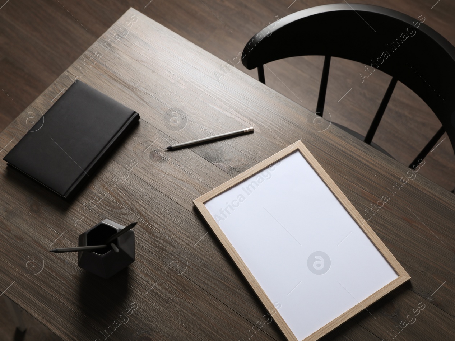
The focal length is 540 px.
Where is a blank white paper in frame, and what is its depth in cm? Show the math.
Location: (300, 243)
Opposite edges: (244, 181), (355, 305)
Size in pixels = sqrt((355 - 244)**2 + (305 - 181)**2) = 166 px
True size ~ 28.6 cm
Depth = focal length * true size / size in pixels = 540 * 28.6 / 166 = 93.0 cm
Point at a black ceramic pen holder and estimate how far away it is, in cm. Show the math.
Location: (106, 255)
Opposite edges: (78, 265), (134, 234)
Size in pixels = sqrt((134 - 78)**2 + (265 - 234)**2) = 64 px
True size ~ 10.4 cm
Depth = focal length * true size / size in pixels = 540 * 10.4 / 64 = 87.8 cm
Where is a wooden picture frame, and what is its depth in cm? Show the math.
Location: (257, 284)
Opposite edges: (235, 177), (362, 308)
Size in pixels = sqrt((362 - 235)**2 + (308 - 177)**2) = 182 px
True size ~ 31.2 cm
Depth = focal length * true size / size in pixels = 540 * 31.2 / 182 = 92.6 cm
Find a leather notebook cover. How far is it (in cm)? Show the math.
Location: (72, 138)
Opposite edges: (28, 175), (116, 101)
Size in pixels = sqrt((116 - 28)**2 + (175 - 101)**2) = 115 px
True size ~ 20.6 cm
Depth = focal length * true size / size in pixels = 540 * 20.6 / 115 = 96.7 cm
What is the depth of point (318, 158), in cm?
99.8
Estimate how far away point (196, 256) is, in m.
0.93
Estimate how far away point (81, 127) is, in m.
0.99
